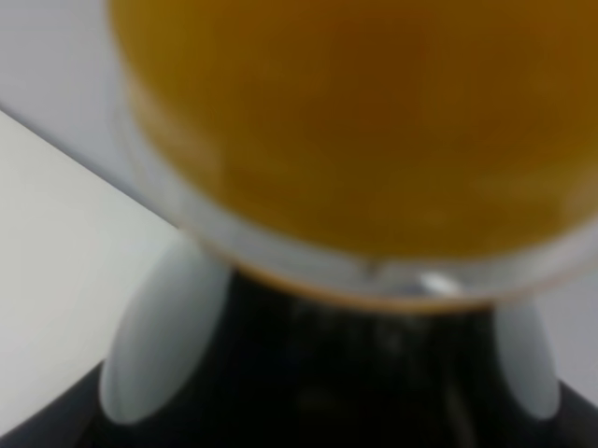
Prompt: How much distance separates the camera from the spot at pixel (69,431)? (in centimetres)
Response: 9.5cm

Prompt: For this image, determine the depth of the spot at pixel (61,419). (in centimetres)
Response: 8.9cm

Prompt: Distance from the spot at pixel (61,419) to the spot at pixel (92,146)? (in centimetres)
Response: 29.2cm

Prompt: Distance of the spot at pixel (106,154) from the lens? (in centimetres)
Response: 35.4cm

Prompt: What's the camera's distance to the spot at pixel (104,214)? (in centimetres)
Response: 34.6cm

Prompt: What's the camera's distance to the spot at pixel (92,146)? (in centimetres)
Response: 35.5cm

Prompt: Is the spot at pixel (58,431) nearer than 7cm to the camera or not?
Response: no

